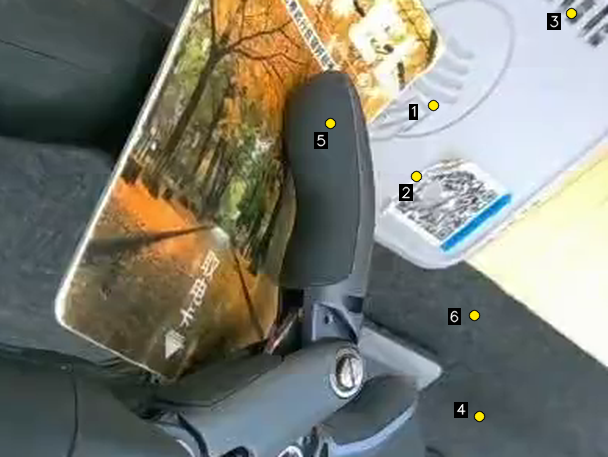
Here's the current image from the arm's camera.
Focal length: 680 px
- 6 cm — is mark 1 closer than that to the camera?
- no
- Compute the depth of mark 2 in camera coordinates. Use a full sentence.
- Seen from the camera, mark 2 lies at a depth of 15.6 cm.
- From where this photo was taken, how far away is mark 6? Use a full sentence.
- From where the picture was taken, mark 6 is about 145.4 cm away.
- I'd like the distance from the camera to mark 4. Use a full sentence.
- Mark 4 is at a depth of 171.8 cm.
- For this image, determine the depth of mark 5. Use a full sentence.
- The picture puts mark 5 at a depth of 12.4 cm.
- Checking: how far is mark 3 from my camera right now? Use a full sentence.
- Seen from the camera, mark 3 lies at a depth of 13.5 cm.
